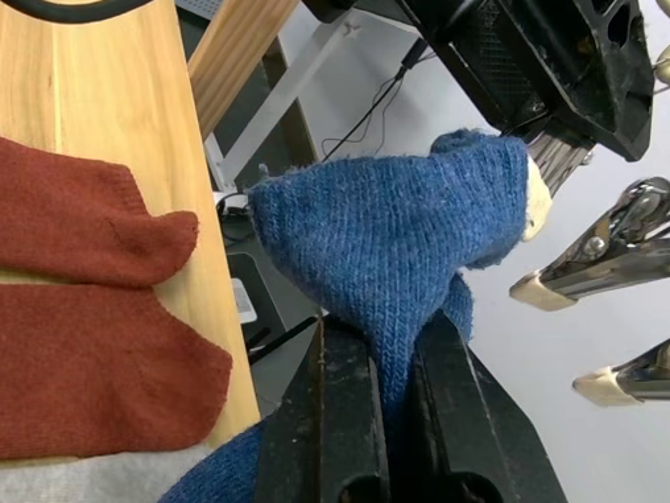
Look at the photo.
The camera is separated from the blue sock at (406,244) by 82 millimeters.
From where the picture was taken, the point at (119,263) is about 286 millimeters away.
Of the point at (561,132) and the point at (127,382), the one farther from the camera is the point at (127,382).
